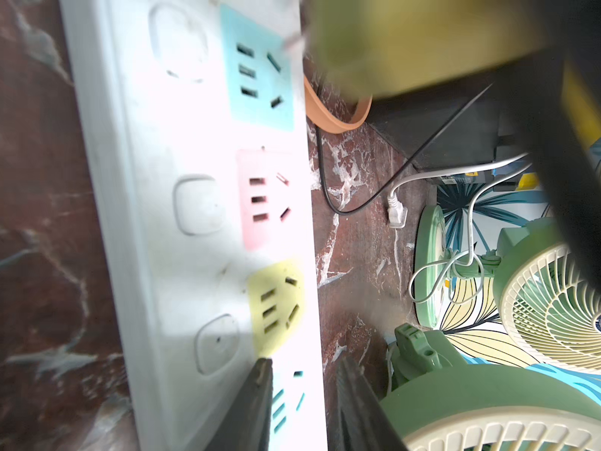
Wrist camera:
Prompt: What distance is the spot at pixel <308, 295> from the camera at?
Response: approximately 12 cm

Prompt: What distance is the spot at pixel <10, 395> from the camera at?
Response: approximately 7 cm

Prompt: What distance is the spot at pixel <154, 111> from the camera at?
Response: approximately 7 cm

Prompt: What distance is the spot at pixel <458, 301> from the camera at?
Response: approximately 62 cm

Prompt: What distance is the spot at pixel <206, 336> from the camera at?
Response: approximately 8 cm

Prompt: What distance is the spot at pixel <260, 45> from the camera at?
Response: approximately 9 cm

